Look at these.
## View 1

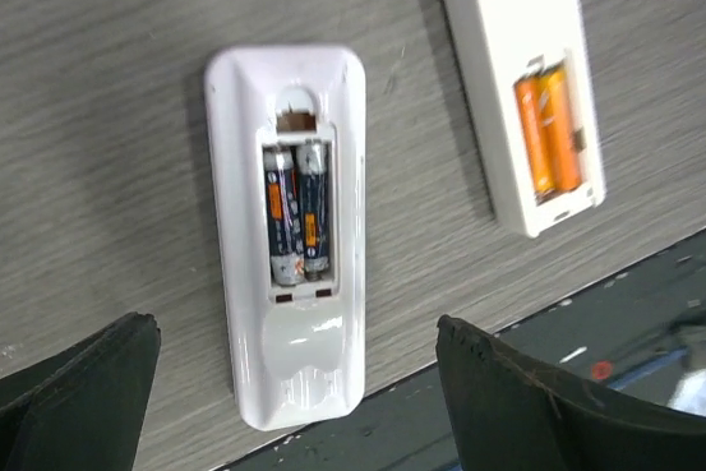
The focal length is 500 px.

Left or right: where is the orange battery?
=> right
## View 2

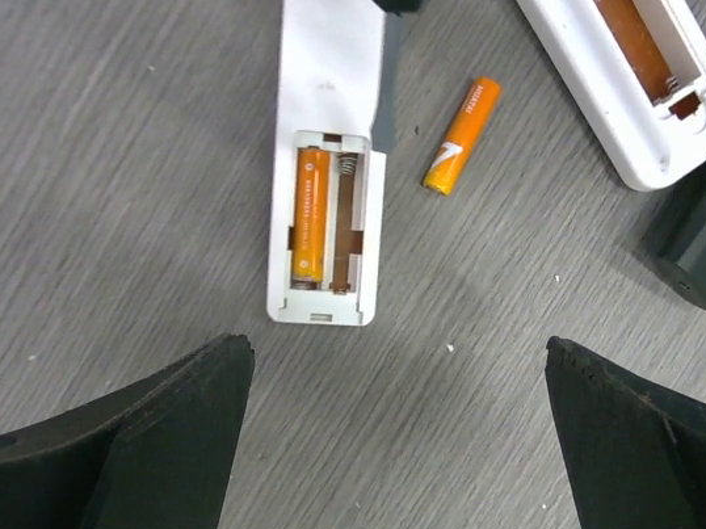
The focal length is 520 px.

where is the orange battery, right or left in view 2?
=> right
